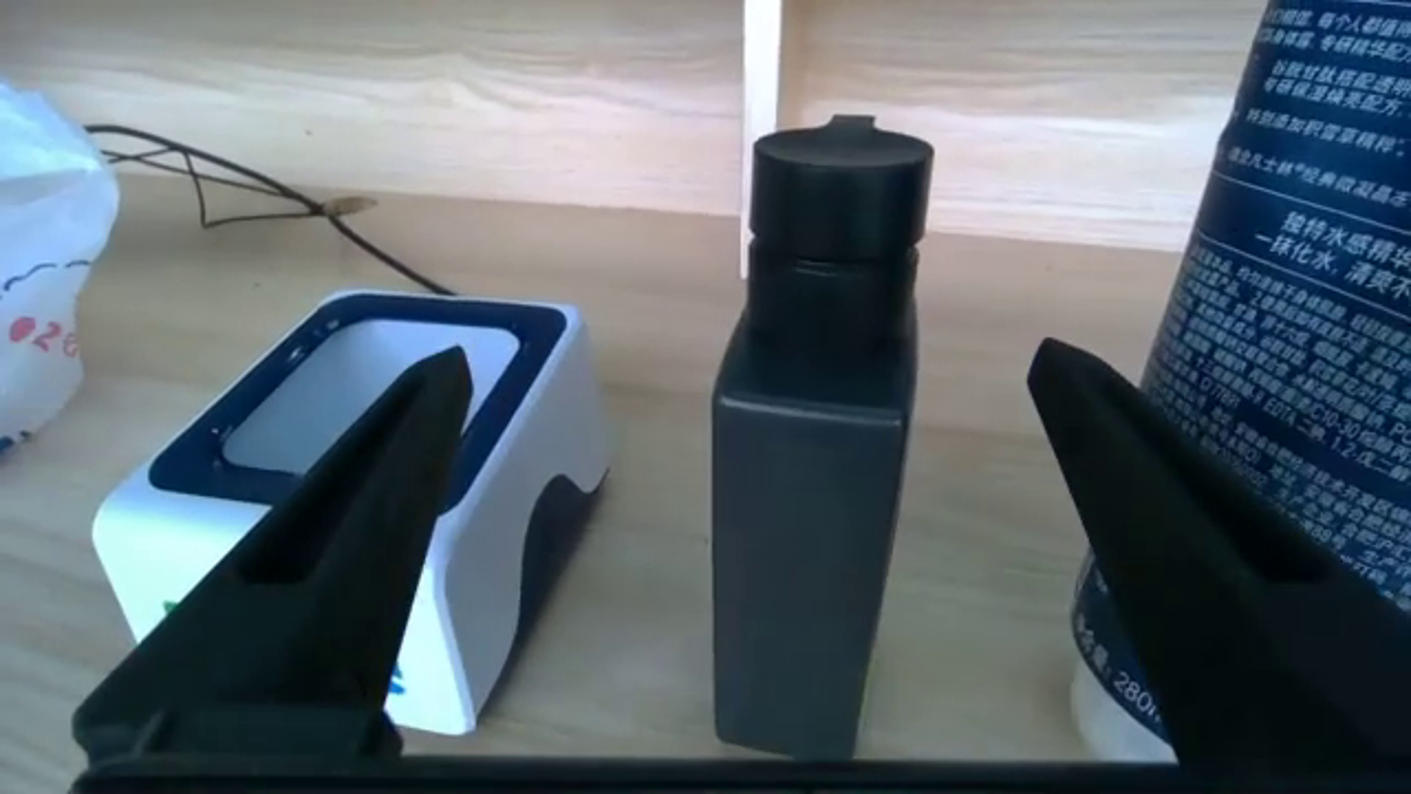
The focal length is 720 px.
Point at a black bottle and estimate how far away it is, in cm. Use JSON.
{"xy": [816, 384], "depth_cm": 12.2}
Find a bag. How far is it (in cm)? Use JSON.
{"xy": [56, 175], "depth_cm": 28.6}
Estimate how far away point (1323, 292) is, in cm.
11.1
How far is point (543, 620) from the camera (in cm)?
20.8
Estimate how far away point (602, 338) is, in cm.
33.6
